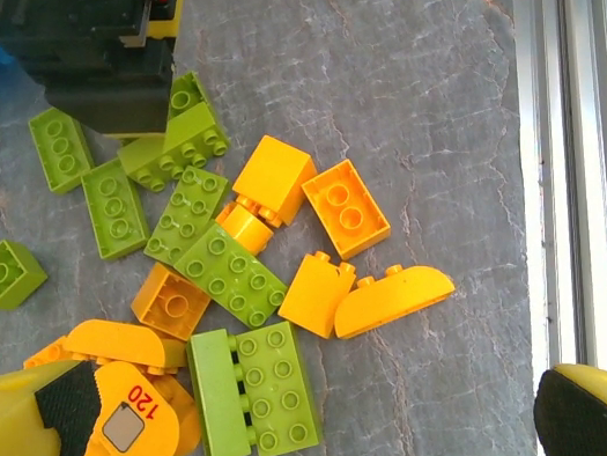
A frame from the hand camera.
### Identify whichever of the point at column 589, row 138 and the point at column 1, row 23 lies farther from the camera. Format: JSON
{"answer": "point at column 589, row 138"}

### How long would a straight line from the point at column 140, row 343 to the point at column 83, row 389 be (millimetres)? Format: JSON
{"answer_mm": 166}

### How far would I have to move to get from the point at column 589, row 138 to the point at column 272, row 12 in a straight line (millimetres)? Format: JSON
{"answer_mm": 229}

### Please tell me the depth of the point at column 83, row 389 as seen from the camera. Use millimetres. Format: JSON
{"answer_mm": 91}

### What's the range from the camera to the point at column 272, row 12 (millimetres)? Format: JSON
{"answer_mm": 329}

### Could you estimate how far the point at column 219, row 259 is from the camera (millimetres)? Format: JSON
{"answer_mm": 249}

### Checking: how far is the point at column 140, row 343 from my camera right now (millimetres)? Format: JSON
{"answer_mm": 248}

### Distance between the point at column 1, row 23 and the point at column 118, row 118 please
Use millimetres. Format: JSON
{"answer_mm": 62}

